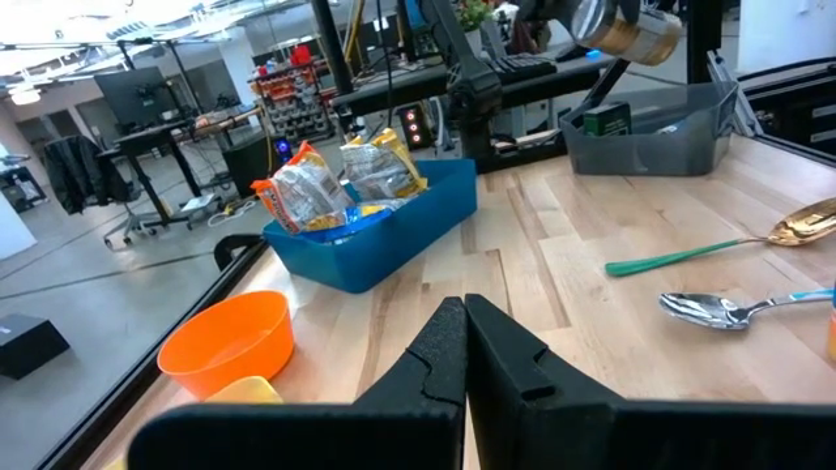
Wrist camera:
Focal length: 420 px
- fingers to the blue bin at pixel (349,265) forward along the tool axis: 32.5 centimetres.
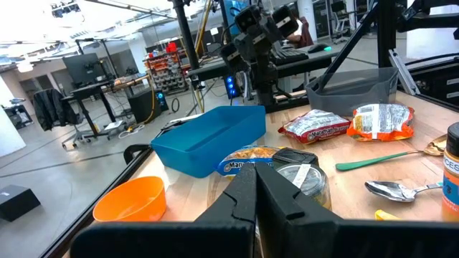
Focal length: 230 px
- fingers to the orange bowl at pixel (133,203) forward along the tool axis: 26.8 centimetres.
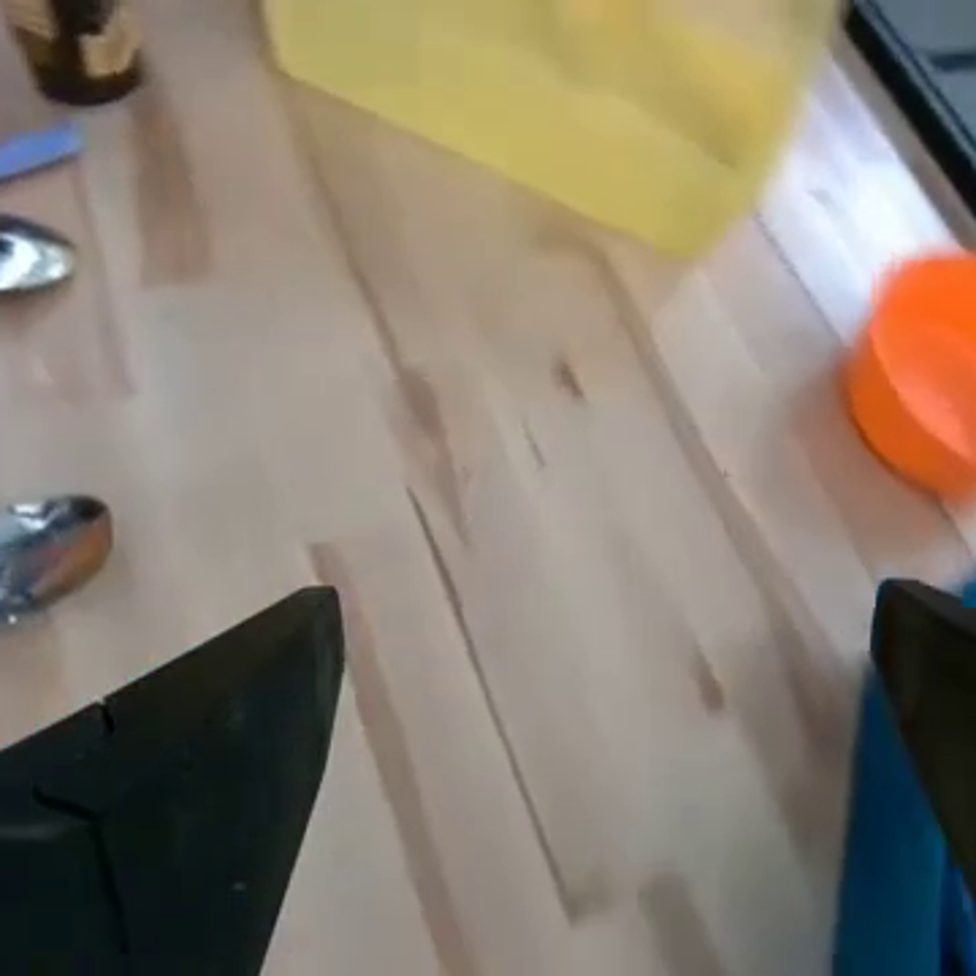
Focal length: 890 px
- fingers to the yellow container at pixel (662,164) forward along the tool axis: 31.6 centimetres.
